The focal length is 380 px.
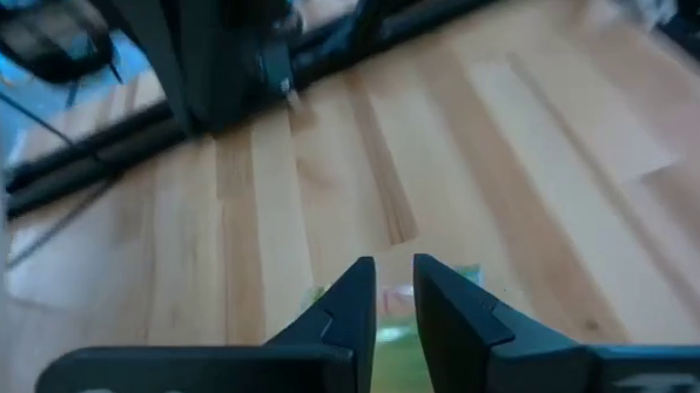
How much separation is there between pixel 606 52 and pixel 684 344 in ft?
0.73

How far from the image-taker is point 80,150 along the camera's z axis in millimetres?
468

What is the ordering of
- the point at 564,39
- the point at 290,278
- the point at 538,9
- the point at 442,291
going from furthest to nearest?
the point at 538,9 > the point at 564,39 > the point at 290,278 > the point at 442,291

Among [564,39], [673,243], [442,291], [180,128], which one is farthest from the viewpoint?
[180,128]

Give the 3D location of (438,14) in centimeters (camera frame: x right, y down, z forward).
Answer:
(8.8, -18.1, 37.9)

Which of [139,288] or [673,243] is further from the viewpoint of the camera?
[139,288]

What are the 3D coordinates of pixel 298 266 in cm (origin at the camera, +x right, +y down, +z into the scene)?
(-4.0, 5.5, 29.8)

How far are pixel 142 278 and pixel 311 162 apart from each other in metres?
0.19

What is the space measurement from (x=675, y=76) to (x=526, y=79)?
0.10 m

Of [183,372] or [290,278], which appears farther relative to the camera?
[290,278]

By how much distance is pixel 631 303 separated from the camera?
0.21m

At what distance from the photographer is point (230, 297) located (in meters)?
0.31

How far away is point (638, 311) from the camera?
205 millimetres

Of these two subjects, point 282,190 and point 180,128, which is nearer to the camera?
point 282,190

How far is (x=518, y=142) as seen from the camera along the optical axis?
0.940 feet

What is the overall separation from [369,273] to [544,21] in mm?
350

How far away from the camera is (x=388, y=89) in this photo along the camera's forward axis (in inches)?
14.41

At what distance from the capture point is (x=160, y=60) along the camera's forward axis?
124 mm

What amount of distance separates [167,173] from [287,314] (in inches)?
9.28

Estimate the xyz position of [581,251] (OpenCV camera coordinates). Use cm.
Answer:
(14.4, 3.4, 23.1)

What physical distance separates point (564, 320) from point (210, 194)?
0.32 meters

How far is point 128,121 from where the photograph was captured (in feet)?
1.50

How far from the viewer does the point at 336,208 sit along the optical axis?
0.32 m
